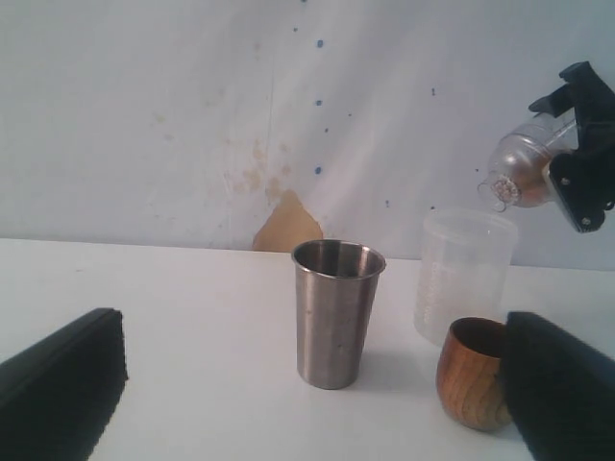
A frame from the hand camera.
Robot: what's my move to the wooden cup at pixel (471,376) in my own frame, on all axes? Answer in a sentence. I'd say 133 mm right, 192 mm down and 216 mm forward.
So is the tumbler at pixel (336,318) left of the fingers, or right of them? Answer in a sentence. I'm going with right.
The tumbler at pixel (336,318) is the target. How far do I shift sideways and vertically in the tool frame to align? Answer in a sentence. The sideways and vertical offset from the gripper's axis to the tumbler at pixel (336,318) is 25 mm right and 162 mm down.
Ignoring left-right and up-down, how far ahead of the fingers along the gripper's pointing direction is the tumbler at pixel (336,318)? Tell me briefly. 254 mm.
